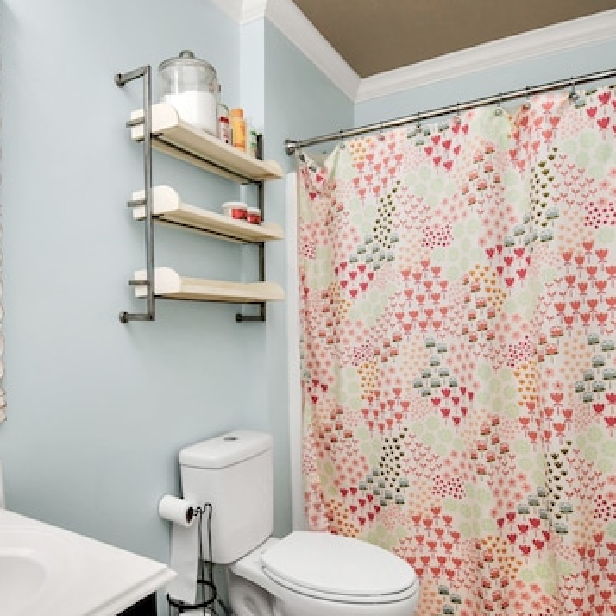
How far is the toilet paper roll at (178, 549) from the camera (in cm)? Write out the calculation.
Opposite edges: (175, 496), (187, 604)
Physical size ≈ 34.6 cm
Size in the image = sqrt((187 - 175)^2 + (604 - 496)^2) = 109 px
Focal length ≈ 510 px
Depth = focal length * physical size / size in the image = 510 * 34.6 / 109 = 161.9 cm
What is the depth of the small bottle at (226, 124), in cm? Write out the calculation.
Opposite edges: (223, 103), (225, 143)
Physical size ≈ 12.8 cm
Size in the image = sqrt((225 - 223)^2 + (143 - 103)^2) = 40 px
Depth = focal length * physical size / size in the image = 510 * 12.8 / 40 = 163.2 cm
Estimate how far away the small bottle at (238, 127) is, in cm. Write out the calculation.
Opposite edges: (237, 107), (241, 150)
Physical size ≈ 14.5 cm
Size in the image = sqrt((241 - 237)^2 + (150 - 107)^2) = 43 px
Depth = focal length * physical size / size in the image = 510 * 14.5 / 43 = 172.0 cm
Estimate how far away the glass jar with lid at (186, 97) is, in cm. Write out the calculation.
Opposite edges: (185, 49), (196, 128)
Physical size ≈ 24.4 cm
Size in the image = sqrt((196 - 185)^2 + (128 - 49)^2) = 80 px
Depth = focal length * physical size / size in the image = 510 * 24.4 / 80 = 155.6 cm
